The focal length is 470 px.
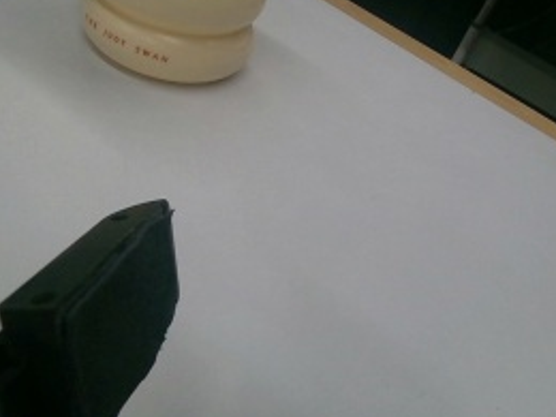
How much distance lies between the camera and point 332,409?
168mm

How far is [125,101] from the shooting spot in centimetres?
26.1

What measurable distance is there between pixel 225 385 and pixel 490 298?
14.3cm

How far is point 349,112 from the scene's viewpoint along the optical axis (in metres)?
0.32

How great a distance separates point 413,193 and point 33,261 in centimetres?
19.6

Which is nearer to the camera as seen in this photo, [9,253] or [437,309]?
[9,253]

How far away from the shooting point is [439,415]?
0.18 m

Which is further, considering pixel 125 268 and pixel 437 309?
pixel 437 309

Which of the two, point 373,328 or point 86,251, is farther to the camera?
point 373,328

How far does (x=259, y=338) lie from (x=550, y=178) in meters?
0.28

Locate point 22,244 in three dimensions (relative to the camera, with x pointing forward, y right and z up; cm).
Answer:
(18.5, -9.4, -1.3)

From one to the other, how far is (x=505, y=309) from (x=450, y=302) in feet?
0.11

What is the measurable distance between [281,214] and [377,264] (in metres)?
0.05

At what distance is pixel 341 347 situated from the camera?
0.616ft

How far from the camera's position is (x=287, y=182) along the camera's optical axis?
25.0 centimetres

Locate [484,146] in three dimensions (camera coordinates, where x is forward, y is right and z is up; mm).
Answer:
(342, 160, 48)

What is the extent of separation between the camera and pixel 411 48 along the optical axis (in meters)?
0.50

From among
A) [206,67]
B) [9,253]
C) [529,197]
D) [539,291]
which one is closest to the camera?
[9,253]

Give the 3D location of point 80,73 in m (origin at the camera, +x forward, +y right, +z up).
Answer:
(0.266, -0.108, 0.074)

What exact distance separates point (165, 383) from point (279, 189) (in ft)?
0.37

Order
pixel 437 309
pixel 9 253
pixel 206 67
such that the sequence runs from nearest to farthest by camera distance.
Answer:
1. pixel 9 253
2. pixel 437 309
3. pixel 206 67

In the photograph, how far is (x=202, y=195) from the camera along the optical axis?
0.742 feet

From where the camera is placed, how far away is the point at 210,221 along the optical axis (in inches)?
8.52
